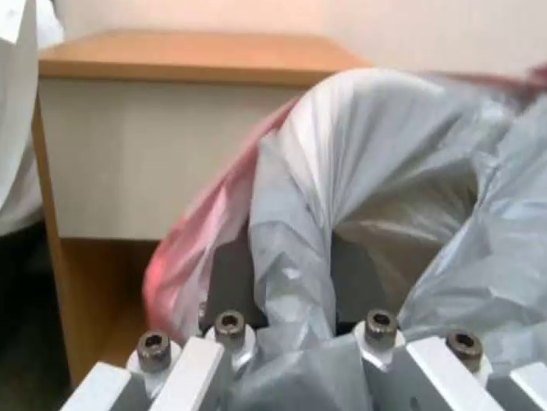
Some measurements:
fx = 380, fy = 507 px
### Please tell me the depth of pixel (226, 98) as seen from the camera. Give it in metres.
Approx. 0.417 metres.

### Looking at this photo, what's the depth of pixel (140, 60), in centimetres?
Approx. 40.0 centimetres.

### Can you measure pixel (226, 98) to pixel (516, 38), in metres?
Approx. 0.636 metres.

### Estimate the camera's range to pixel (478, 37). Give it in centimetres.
Approx. 75.6 centimetres.

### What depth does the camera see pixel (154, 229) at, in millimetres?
Approx. 461 millimetres.

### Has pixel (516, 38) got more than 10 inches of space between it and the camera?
Yes.

